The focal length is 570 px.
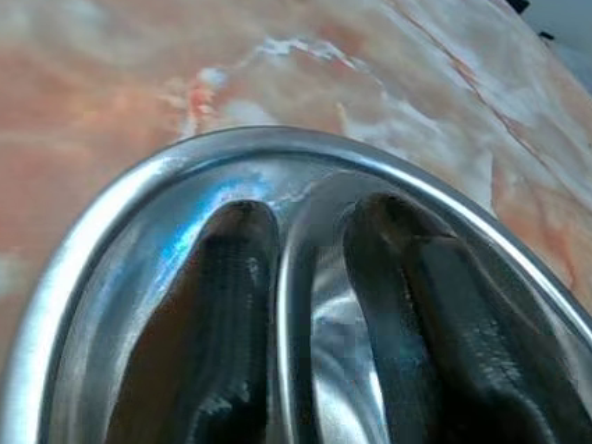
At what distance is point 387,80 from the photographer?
0.301 meters

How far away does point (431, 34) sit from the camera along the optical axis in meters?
0.383

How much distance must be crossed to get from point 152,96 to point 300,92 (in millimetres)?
72

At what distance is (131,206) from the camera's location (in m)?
0.128

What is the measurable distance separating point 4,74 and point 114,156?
0.151 feet

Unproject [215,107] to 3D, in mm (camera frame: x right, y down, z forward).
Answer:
(-31, -43, 212)

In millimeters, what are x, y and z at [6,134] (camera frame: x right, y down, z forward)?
(-85, -26, 160)

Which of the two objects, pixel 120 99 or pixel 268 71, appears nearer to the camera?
pixel 120 99

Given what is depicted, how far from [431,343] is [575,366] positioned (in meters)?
0.131

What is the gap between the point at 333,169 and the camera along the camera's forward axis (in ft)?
0.547

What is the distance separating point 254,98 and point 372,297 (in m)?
0.159

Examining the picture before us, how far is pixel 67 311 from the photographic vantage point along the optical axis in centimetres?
10.5

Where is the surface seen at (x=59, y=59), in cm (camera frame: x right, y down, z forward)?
(-8.3, -5.7, 19.0)

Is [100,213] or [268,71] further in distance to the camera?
[268,71]

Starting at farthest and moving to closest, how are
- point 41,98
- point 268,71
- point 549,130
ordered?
1. point 549,130
2. point 268,71
3. point 41,98

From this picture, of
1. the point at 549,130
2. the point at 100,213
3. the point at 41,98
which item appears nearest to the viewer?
the point at 100,213

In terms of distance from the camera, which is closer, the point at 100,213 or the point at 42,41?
the point at 100,213

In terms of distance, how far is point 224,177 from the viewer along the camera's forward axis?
15.1 centimetres

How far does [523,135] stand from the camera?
0.348 m

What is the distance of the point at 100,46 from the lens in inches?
8.02

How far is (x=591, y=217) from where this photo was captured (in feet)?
1.048

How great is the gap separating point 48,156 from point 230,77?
9.1cm

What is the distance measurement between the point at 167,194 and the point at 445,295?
0.282 feet
